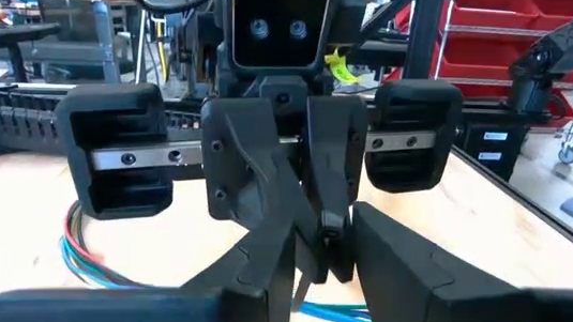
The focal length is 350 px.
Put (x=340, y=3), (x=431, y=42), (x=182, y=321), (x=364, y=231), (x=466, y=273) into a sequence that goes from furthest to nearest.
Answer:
(x=431, y=42), (x=340, y=3), (x=364, y=231), (x=466, y=273), (x=182, y=321)

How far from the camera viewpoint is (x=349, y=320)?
224 mm

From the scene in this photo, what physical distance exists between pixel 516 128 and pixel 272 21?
2.101ft

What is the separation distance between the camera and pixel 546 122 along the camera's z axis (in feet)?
2.123

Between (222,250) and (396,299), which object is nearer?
(396,299)

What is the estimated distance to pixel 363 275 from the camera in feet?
0.306

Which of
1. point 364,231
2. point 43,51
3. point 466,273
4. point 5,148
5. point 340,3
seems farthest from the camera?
point 43,51

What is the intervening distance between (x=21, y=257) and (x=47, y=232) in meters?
0.029

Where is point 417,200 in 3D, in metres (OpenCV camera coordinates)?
(0.136, 0.041, 0.359)

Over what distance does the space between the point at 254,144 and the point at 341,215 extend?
0.152ft

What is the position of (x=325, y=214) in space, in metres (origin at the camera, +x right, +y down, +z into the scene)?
(0.014, 0.019, 0.124)

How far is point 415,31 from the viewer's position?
0.561 m

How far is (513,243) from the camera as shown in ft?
0.980

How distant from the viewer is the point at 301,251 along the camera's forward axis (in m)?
0.121

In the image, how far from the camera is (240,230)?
11.72 inches

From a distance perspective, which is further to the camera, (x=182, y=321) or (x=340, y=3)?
(x=340, y=3)

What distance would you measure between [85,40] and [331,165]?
2.629m

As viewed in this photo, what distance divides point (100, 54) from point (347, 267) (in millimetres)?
2482

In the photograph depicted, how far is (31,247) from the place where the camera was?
269mm

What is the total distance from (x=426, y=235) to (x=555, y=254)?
10.5 centimetres

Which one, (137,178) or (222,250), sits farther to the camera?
(222,250)

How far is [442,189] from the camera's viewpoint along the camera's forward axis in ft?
1.255

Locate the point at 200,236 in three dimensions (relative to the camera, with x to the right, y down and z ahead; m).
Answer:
(-0.071, 0.063, 0.288)
